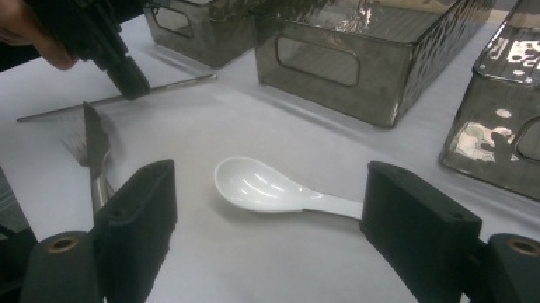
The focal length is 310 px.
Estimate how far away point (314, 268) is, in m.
0.185
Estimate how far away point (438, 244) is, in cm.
6.9
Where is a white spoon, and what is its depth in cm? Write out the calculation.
Location: (268, 188)
Edges: (215, 172), (352, 218)
Size in pixels = √((352 − 215)² + (218 − 172)²) = 145 px
Physical size ≈ 9.7 cm
Distance = focal length × physical size ÷ size in pixels = 310 × 9.7 ÷ 145 = 20.7 cm
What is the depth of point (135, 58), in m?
0.423
